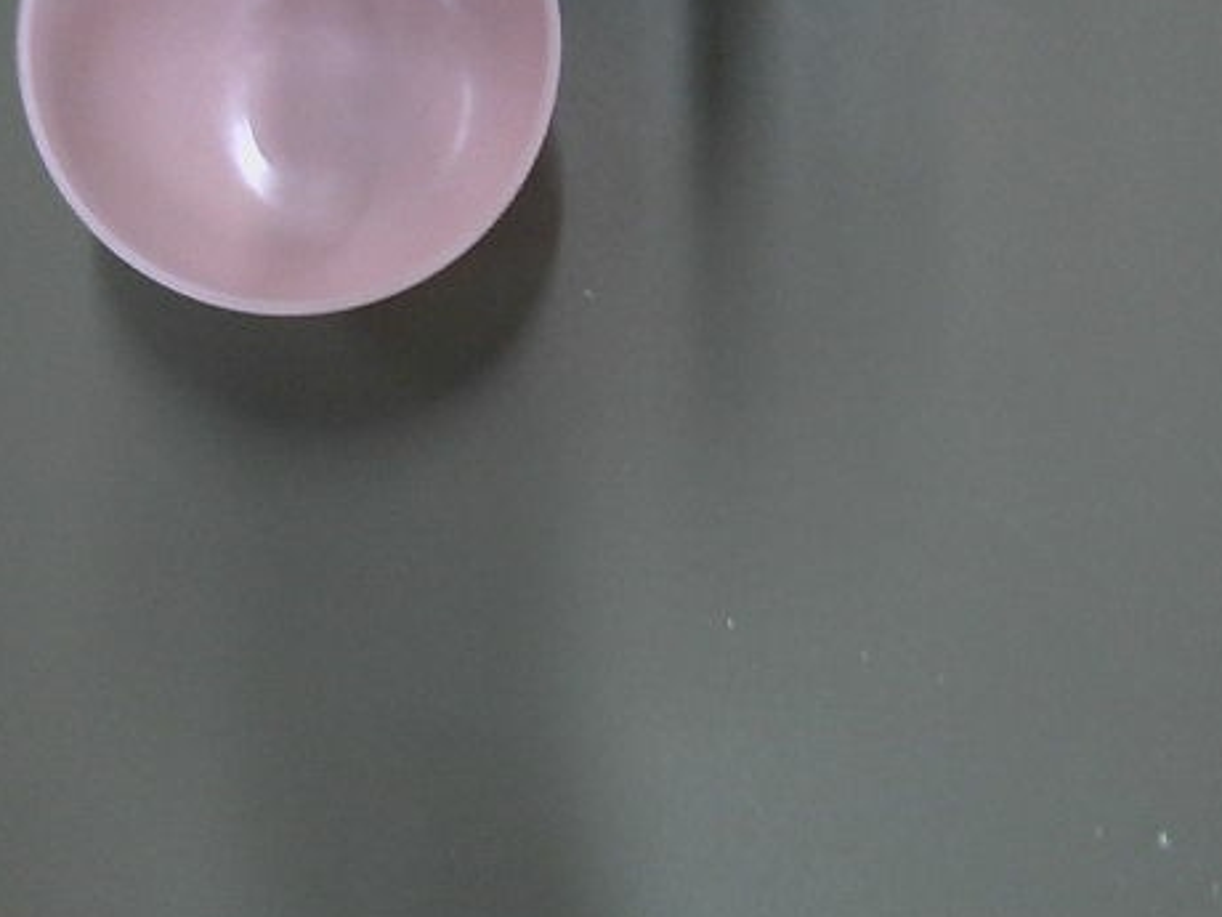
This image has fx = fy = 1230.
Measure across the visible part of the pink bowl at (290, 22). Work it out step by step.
True span: about 13.6 cm
Edges: (19, 42), (559, 42)
Span in pixels = 559 - 19 = 540 px
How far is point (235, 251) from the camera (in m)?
0.34
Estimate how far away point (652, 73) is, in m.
0.36
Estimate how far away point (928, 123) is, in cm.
36.1
